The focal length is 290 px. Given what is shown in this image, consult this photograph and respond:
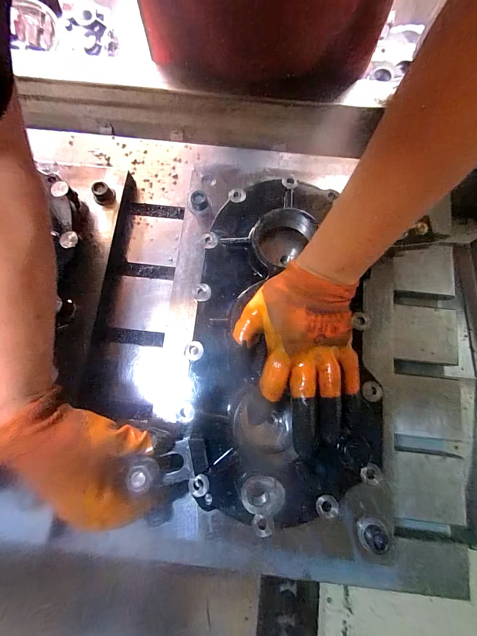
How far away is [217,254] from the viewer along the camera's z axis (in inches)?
14.40

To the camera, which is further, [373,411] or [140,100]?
[140,100]

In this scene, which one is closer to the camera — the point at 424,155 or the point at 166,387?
the point at 424,155

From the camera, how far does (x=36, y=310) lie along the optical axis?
259 mm

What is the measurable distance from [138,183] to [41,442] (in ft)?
1.26

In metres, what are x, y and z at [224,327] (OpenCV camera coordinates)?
(-0.016, 0.011, 0.343)

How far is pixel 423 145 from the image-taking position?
214 mm

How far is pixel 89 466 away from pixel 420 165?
35.8cm

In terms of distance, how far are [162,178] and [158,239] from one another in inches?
4.16

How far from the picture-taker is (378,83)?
1150 mm

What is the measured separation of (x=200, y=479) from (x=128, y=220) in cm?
37.6

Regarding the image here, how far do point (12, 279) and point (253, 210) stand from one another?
270mm

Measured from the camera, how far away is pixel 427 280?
1.429 feet

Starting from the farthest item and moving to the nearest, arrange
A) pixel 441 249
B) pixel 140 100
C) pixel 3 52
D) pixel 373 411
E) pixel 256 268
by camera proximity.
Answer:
pixel 140 100 > pixel 441 249 > pixel 256 268 > pixel 373 411 > pixel 3 52

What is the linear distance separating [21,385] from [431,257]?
0.53 m

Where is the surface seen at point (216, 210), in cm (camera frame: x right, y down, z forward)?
(-3.3, -15.7, 42.2)

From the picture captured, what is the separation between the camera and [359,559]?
33.7 centimetres

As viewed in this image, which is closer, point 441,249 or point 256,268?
point 256,268

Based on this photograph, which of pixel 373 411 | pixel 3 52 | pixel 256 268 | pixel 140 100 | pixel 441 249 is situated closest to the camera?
pixel 3 52

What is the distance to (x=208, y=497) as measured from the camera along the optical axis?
31.3 centimetres

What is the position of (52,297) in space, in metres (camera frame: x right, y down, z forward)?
(-0.180, -0.020, 0.281)

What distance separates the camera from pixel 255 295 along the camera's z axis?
12.11 inches

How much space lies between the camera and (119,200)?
43.1 centimetres
